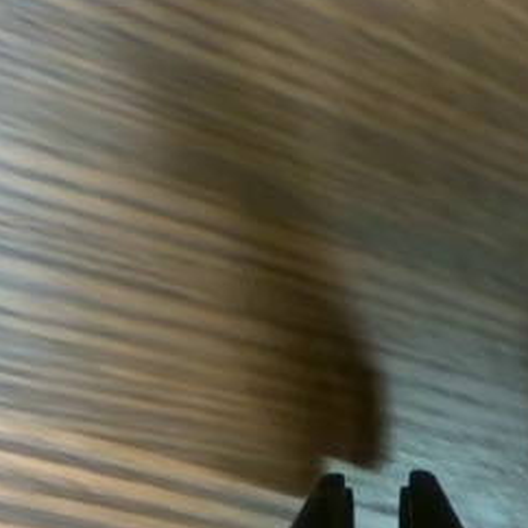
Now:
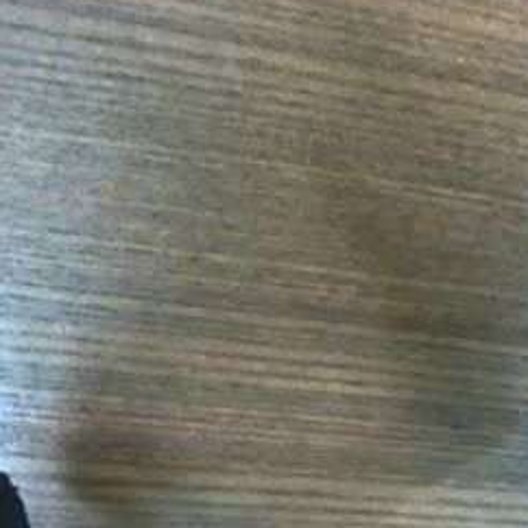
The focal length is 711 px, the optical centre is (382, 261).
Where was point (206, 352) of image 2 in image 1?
out of view
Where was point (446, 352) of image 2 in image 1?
[420, 72]
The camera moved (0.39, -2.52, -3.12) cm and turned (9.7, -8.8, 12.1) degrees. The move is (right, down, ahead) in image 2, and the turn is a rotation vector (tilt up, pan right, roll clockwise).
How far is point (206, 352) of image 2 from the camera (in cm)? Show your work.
Match in image 1: out of view, so can't triangulate
Estimated depth ~ 11.1 cm
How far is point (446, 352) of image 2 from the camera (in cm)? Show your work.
Match in image 1: (420, 72)
Lens distortion: small
Corrected for the turn = (420, 72) rotated by (-9.7, 8.8, -12.1) degrees = (500, 179)
Disparity in y = 179 - 352 = -173 px
Pixels from centre = 179 - 261 = -82 px
Depth = (focal length * move down - pixels from centre * move ahead) / disparity = (711 * (-2.52) - (-82) * (-3.12)) / (-173) = (-1791.72 - 255.84) / (-173) = -2047.56 / (-173) = 11.8 cm
